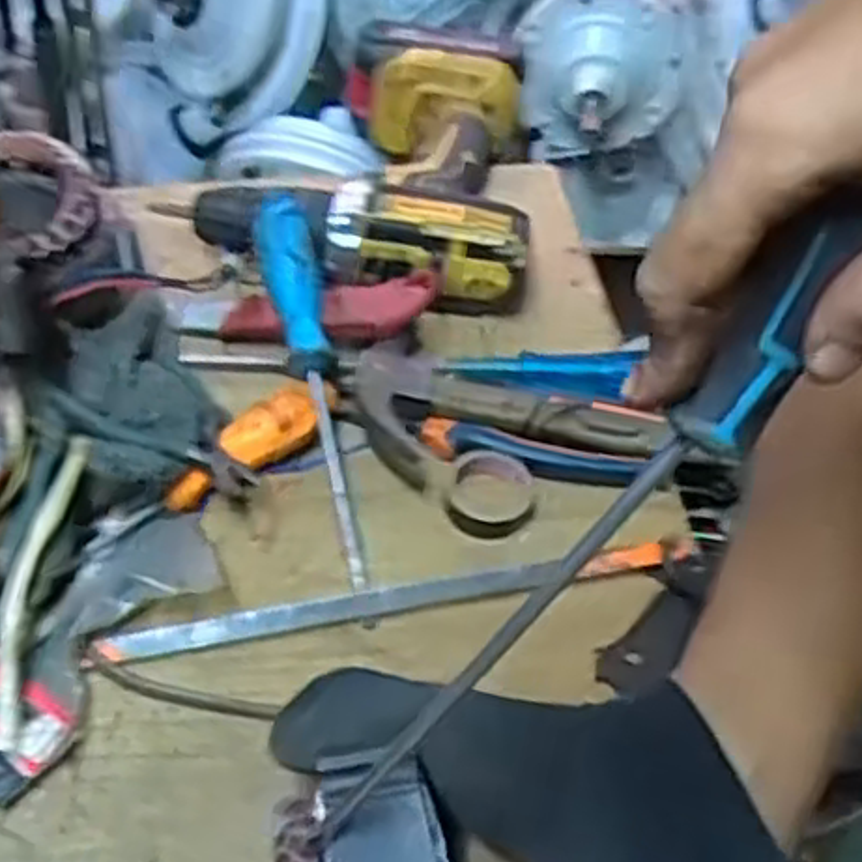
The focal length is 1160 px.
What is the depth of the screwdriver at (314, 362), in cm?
60.5
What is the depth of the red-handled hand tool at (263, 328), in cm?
64.8
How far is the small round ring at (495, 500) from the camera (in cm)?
60.7
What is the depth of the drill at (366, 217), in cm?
71.4
